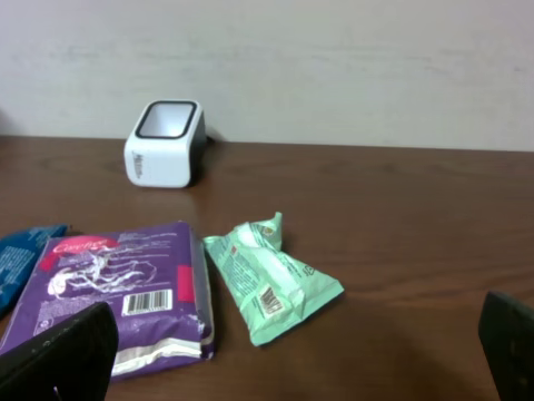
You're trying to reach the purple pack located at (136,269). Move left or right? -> I'd say left.
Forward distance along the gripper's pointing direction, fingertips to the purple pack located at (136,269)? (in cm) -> About 14.9 cm.
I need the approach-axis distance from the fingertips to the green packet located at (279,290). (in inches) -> I'd say 6.2 in.
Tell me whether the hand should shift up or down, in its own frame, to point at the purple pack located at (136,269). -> In the tool frame, the vertical direction toward the purple pack located at (136,269) is down.
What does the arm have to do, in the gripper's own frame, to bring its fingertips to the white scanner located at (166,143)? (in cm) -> Go 16.2 cm to the left, 5.5 cm down and 37.6 cm forward.
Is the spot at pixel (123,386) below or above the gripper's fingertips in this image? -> The spot at pixel (123,386) appears below the gripper's fingertips in the image.
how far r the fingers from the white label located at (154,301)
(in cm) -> Approximately 17.9 cm.
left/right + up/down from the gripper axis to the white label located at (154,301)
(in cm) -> To center the white label located at (154,301) on the tool axis, the gripper moves 9.3 cm to the left and 9.3 cm down.
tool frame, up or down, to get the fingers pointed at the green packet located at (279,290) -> In the gripper's own frame, the vertical direction toward the green packet located at (279,290) is down.
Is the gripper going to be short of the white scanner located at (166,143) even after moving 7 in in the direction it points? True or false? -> True
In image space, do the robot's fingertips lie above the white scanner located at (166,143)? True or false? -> False.
